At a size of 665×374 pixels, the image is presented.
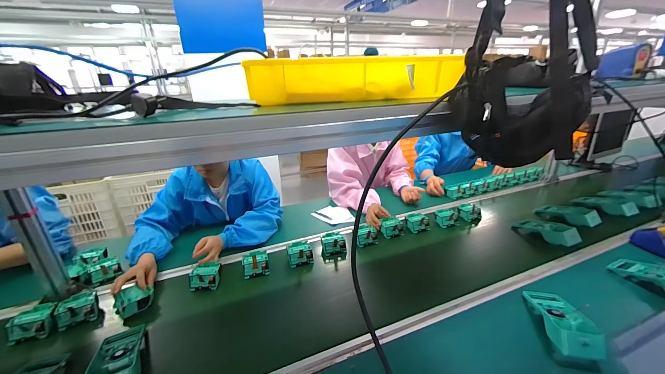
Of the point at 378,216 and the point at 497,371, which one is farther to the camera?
the point at 378,216

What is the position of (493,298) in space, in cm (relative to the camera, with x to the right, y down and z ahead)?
(40.2, 28.0, 70.0)

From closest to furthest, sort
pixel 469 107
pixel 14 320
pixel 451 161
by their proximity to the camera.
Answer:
pixel 469 107, pixel 14 320, pixel 451 161

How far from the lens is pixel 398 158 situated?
1.38 metres

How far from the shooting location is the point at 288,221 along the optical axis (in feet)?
4.84

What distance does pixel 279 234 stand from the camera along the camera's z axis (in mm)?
1085

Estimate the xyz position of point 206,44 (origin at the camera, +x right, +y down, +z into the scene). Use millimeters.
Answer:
(-635, -722, 1417)

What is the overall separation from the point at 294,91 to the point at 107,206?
1.58m

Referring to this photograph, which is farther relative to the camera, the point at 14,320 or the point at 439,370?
the point at 14,320

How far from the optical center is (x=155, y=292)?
77.6 centimetres

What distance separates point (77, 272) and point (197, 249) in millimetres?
330

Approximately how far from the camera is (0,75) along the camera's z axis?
1.394ft

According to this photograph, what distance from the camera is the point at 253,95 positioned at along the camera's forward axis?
500mm

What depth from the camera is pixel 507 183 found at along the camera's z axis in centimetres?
131.0

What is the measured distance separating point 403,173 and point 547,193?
705 mm

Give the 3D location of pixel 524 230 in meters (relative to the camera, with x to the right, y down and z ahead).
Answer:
(0.669, 0.151, 0.977)

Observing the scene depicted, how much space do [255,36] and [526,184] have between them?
5.092 feet

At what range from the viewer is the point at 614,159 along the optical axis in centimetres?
149.4

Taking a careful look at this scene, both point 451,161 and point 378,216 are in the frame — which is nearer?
point 378,216

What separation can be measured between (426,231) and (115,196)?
162.6cm

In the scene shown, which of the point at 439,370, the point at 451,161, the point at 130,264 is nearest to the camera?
the point at 439,370

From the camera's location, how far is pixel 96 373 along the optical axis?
1.761 feet

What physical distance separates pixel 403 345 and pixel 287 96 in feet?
1.81
